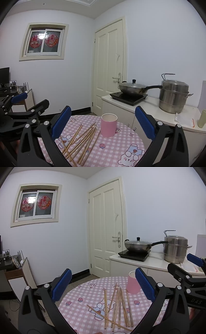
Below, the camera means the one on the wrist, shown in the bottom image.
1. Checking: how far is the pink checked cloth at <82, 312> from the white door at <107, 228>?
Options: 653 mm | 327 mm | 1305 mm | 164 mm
1305 mm
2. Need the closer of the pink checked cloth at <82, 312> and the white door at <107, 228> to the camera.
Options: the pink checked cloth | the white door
the pink checked cloth
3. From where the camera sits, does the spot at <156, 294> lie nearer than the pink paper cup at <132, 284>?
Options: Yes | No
Yes
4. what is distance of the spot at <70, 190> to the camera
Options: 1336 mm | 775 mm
1336 mm
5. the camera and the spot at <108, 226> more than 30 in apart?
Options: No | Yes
Yes
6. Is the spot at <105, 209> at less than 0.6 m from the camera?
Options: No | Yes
No
